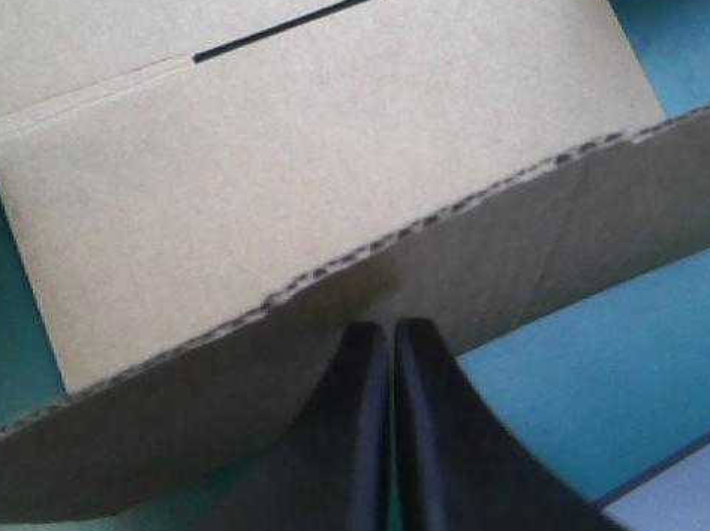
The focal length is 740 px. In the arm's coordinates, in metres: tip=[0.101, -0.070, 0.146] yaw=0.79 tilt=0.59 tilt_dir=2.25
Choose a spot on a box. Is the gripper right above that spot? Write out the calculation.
Box: pixel (448, 147)
Going straight down, the gripper lands at: (371, 366)
Offset right in the image ≈ 0.022 m
Offset up in the image ≈ 0.059 m
Image right, in the arm's axes = (cos(yaw), sin(yaw)) = (cos(0.79), sin(0.79)) = (0.704, 0.710)
Image up, in the arm's axes = (-sin(yaw), cos(yaw)) = (-0.710, 0.704)
Move = offset right · image right + offset up · image up = 0.022 · (0.704, 0.710) + 0.059 · (-0.710, 0.704) = (-0.026, 0.057) m
Target = tip + move = (0.101, -0.070) + (-0.026, 0.057) = (0.075, -0.013) m
Length of the move = √((-0.026)² + 0.057²) = 0.063 m
Lined up (within 0.02 m)? 0.063 ≥ 0.02, so no
